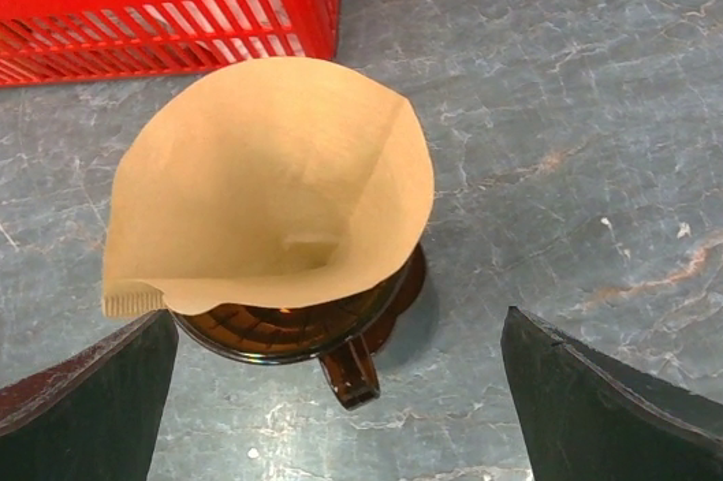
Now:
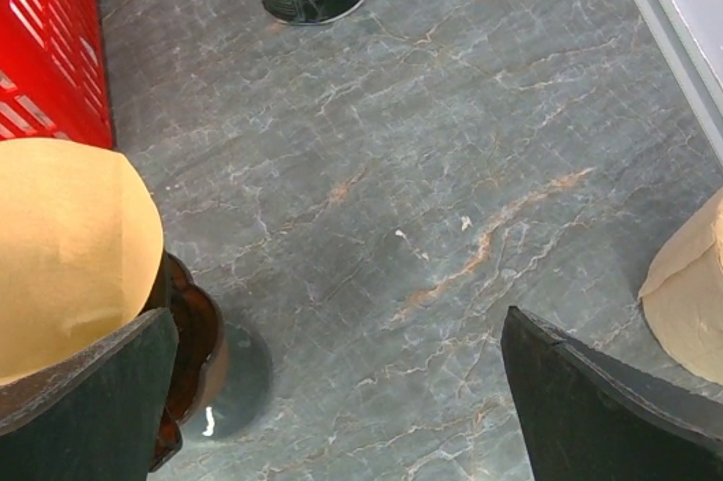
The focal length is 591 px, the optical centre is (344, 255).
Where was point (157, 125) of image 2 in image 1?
[381, 44]
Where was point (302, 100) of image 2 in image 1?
[538, 52]
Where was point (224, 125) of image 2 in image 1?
[448, 59]
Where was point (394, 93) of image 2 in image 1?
[643, 67]
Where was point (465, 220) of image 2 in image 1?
[683, 227]
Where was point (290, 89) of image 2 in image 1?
[527, 37]
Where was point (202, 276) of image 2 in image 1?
hidden
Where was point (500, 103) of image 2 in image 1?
out of view
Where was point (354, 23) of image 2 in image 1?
out of view
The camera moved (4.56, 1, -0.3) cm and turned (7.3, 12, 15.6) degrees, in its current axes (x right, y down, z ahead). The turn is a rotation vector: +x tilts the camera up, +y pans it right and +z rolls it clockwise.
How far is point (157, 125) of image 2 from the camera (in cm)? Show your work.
Match in image 1: (381, 44)
Lens distortion: small
With the camera's turn undone = (381, 44) rotated by (-7.3, -12, -15.6) degrees = (211, 137)
Disparity in x = 211 - 157 = 54 px
Pixels from centre = 211 - 344 = -133 px
Depth = (focal length * move right - pixels from centre * move ahead) / disparity = (591 * 4.56 - (-133) * (-0.3)) / 54 = (2694.96 - 39.9) / 54 = 2655.06 / 54 = 49.2 cm
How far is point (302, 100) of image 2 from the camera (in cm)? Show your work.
Match in image 1: (538, 52)
Lens distortion: small
With the camera's turn undone = (538, 52) rotated by (-7.3, -12, -15.6) degrees = (358, 113)
Disparity in x = 358 - 302 = 56 px
Pixels from centre = 358 - 344 = 14 px
Depth = (focal length * move right - pixels from centre * move ahead) / disparity = (591 * 4.56 - 14 * (-0.3)) / 56 = (2694.96 - (-4.2)) / 56 = 2699.16 / 56 = 48.2 cm
